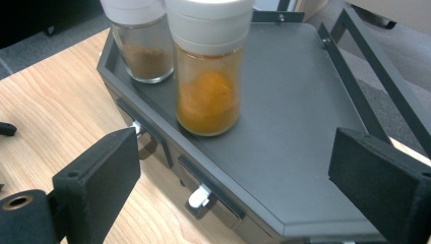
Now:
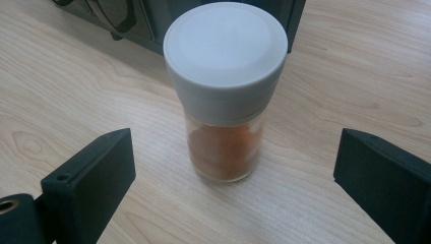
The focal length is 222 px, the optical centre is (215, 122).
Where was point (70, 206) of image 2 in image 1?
on the gripper
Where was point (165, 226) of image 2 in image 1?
out of view
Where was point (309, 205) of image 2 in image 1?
out of view
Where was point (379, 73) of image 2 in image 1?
out of view
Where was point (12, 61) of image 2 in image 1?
hidden
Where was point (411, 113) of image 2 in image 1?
out of view
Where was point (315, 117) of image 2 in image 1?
out of view
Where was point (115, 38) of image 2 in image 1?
[183, 186]
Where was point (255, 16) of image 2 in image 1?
out of view
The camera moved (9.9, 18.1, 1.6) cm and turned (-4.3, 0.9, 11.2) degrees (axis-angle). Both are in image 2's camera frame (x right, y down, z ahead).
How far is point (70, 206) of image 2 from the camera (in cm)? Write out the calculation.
Same point in image 1: it moves with the camera, so can't triangulate
Depth ≈ 5.7 cm
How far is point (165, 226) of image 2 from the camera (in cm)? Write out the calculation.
Same point in image 1: out of view, so can't triangulate
Depth ≈ 17.5 cm
